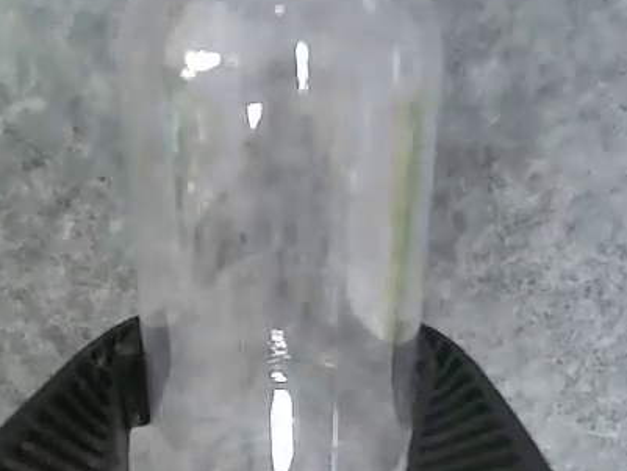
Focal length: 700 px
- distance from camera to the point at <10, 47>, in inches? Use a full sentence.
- From the lens, the point at <10, 47> is about 4.9 in away.
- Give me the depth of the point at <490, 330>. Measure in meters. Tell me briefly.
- The point at <490, 330> sits 0.151 m from the camera.
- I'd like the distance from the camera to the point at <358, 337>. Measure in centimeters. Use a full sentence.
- The point at <358, 337> lies at roughly 13.3 cm from the camera.
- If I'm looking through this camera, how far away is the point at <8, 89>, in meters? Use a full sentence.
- The distance between the lens and the point at <8, 89> is 0.126 m.
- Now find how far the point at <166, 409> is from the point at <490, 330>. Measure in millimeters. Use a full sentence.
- A straight line from the point at <490, 330> to the point at <166, 409> would be 69 mm long.
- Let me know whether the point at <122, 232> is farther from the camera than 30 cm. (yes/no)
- no
